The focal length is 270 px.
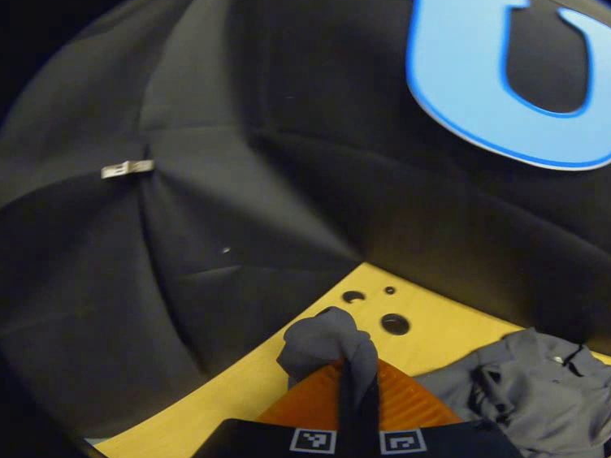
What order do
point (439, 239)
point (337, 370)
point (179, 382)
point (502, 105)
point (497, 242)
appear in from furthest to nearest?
point (179, 382)
point (439, 239)
point (497, 242)
point (502, 105)
point (337, 370)

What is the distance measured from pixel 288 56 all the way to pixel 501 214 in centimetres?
42.5

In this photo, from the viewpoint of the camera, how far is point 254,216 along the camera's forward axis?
516 millimetres

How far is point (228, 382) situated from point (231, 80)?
56.9 centimetres

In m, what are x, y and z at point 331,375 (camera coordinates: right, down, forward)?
(0.010, 0.086, 0.115)

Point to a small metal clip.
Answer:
(126,168)

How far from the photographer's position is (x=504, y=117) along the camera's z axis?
7.88 inches

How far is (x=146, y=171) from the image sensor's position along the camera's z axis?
443mm

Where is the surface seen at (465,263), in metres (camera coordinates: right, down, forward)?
(0.260, 0.062, 0.362)

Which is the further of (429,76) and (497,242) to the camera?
(497,242)

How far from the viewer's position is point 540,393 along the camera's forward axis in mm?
170

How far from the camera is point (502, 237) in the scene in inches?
11.27

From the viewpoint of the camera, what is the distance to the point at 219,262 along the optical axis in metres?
0.558

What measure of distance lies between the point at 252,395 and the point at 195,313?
1.189ft

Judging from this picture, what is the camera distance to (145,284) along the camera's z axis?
1.579 feet

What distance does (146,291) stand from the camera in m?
0.484

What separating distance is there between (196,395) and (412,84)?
519 mm

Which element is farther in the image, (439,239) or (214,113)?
(214,113)
